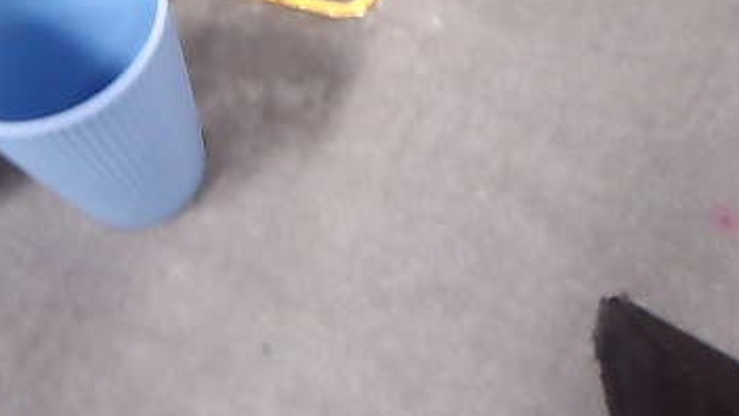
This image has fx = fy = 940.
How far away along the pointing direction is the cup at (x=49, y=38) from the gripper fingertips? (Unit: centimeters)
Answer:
22.7 cm ahead.
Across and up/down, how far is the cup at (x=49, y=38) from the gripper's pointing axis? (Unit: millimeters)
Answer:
You'd move 72 mm left and 31 mm down.
